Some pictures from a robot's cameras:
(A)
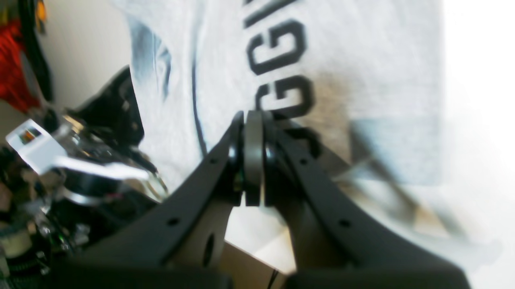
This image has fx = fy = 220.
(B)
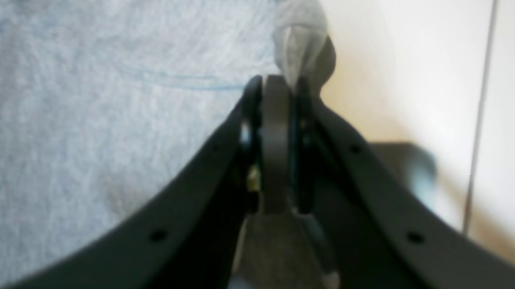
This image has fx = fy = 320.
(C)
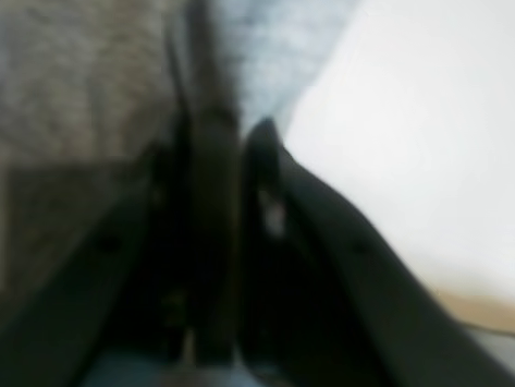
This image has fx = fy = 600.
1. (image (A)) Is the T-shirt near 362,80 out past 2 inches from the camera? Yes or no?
yes
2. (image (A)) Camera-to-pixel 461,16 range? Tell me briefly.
I'd say 3.8 inches.
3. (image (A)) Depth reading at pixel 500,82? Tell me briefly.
3.7 inches from the camera.
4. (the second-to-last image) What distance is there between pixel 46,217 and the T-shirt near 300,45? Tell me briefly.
6.4 inches
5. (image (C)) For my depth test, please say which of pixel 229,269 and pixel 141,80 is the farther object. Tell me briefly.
Pixel 141,80 is farther.
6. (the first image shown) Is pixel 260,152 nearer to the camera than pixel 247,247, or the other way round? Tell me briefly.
That's pixel 260,152.
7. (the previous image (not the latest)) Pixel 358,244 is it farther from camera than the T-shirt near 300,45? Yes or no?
no
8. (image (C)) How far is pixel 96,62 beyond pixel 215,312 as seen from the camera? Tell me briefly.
Pixel 96,62 is farther by 1.4 inches.
